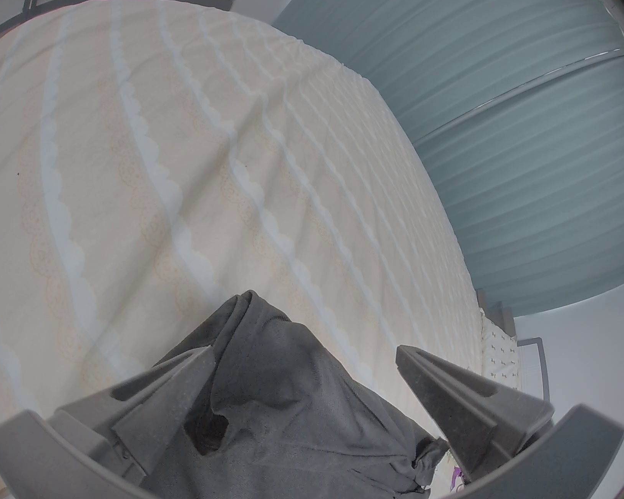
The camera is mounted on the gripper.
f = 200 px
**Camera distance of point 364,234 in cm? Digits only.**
28.8

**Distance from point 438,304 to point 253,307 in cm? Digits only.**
49.8

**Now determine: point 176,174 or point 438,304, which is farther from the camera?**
point 438,304

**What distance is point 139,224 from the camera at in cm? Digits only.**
9.8

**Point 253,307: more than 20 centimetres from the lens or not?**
No.

